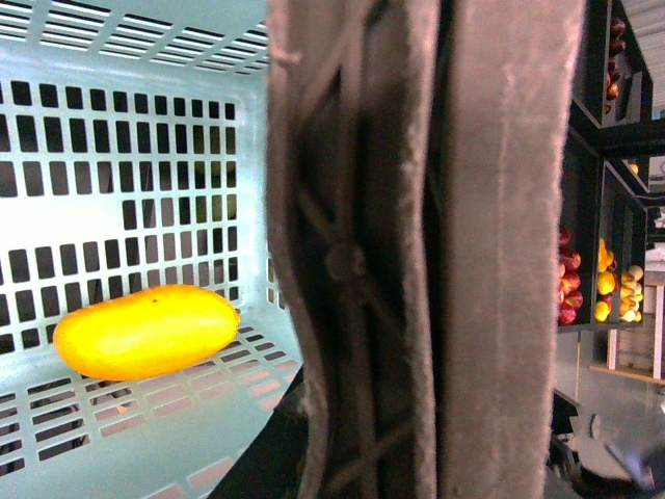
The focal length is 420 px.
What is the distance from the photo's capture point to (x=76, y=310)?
147 mm
